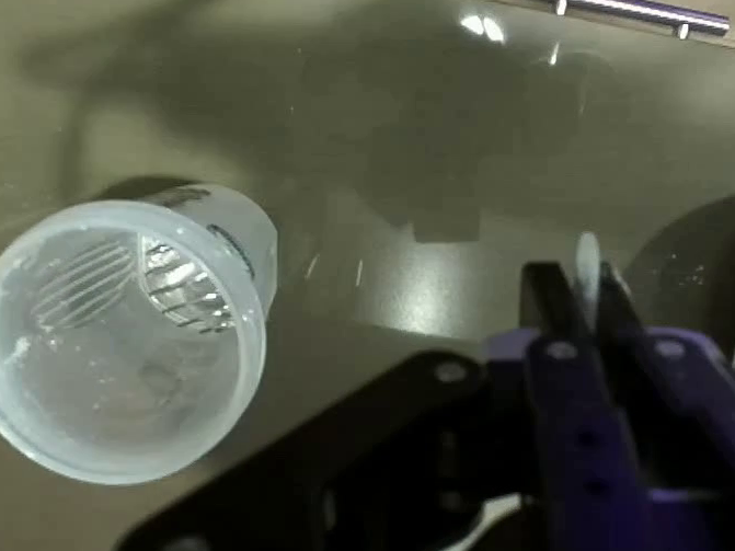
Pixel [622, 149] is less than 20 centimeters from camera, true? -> no
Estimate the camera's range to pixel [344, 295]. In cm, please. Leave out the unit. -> 39.2
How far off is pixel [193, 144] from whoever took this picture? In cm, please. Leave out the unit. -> 37.8
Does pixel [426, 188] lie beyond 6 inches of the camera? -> yes
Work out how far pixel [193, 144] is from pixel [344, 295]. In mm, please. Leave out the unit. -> 100
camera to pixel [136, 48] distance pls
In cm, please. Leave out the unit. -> 36.8
